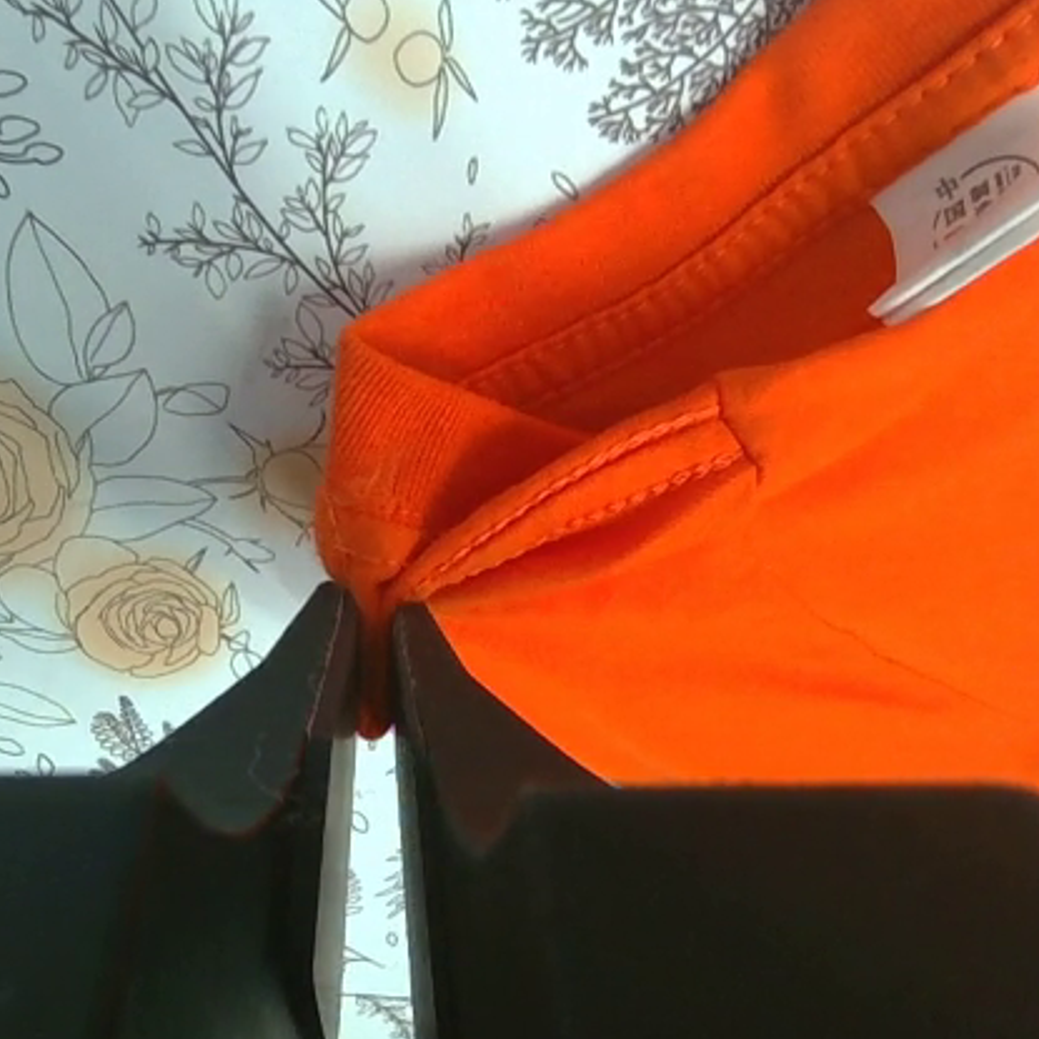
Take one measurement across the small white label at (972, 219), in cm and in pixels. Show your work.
Real size: about 1.8 cm
Opposite edges: (932, 159), (1000, 261)
Size in pixels = sqrt((1000 - 932)^2 + (261 - 159)^2) = 123 px
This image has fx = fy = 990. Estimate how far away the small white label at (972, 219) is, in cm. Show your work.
Distance from the camera = focal length * real size / size in pixels = 990 * 1.8 / 123 = 14.5 cm
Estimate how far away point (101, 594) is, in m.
0.169
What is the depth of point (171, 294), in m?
0.142
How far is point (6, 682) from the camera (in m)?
0.176
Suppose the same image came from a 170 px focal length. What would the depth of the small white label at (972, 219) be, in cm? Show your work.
Distance from the camera = focal length * real size / size in pixels = 170 * 1.8 / 123 = 2.5 cm
